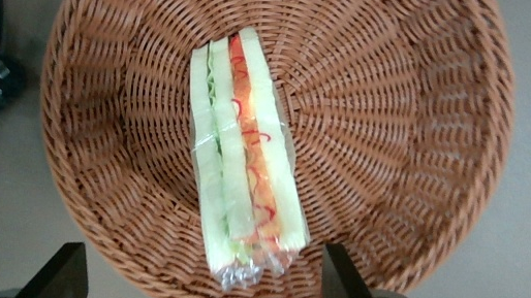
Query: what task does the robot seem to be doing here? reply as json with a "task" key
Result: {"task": "placing a sandwich in a basket or picking it out of one"}
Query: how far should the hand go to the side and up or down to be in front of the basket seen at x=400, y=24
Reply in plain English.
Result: 0.127 m to the right and 0.099 m up to line up with the basket seen at x=400, y=24.
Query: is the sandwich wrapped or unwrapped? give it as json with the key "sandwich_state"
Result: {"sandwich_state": "wrapped"}
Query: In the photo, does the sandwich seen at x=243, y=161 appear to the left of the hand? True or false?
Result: False.
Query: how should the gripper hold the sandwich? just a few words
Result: gently, across its narrow sides, without squashing it
